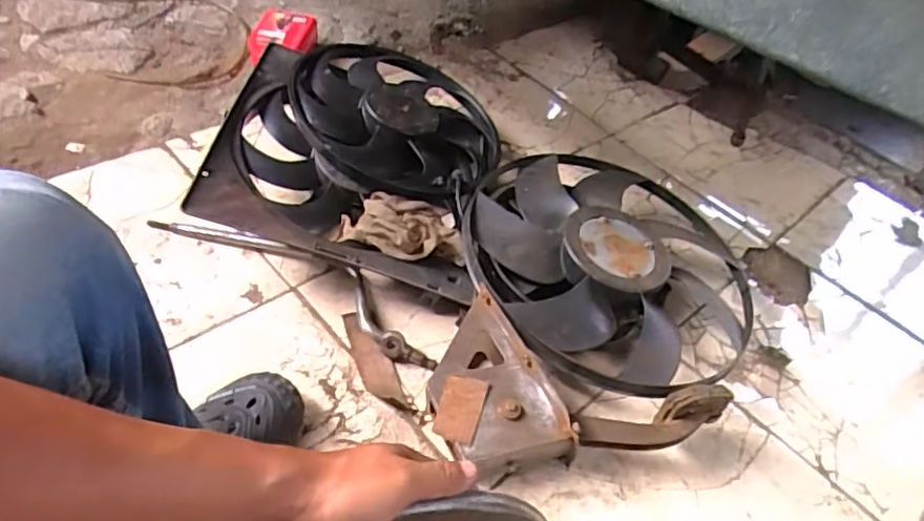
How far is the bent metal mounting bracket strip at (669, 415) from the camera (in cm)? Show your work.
Edges: (577, 438), (733, 399)
Real span ≈ 20.4 cm
Span in the image = √((733 − 577)² + (438 − 399)²) = 161 px
Focal length ≈ 620 px
Depth = focal length × real span / span in the image = 620 × 20.4 / 161 = 78.6 cm
